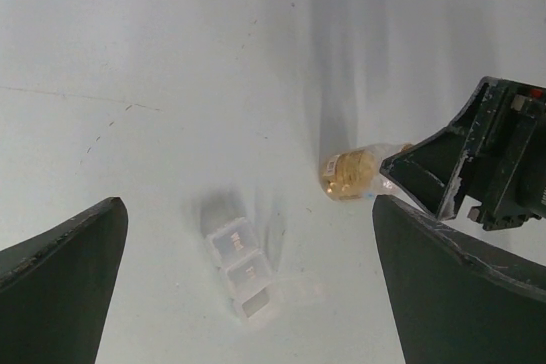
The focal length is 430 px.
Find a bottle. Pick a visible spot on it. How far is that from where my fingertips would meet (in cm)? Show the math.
Where the fingertips would meet: pixel (248, 208), depth: about 14.9 cm
Bottle: pixel (354, 180), depth: about 39.4 cm
Ahead = object depth - fingertip depth = 39.4 - 14.9 = 24.5 cm
Right of the fingertips: about 9.4 cm
Down from the fingertips: about 0.6 cm
Distance = sqrt(ahead^2 + right^2 + down^2) = sqrt(24.5^2 + 9.4^2 + 0.6^2) = 26.2 cm
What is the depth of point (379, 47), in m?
0.514
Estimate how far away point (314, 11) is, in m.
0.465
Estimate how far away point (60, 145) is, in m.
0.307
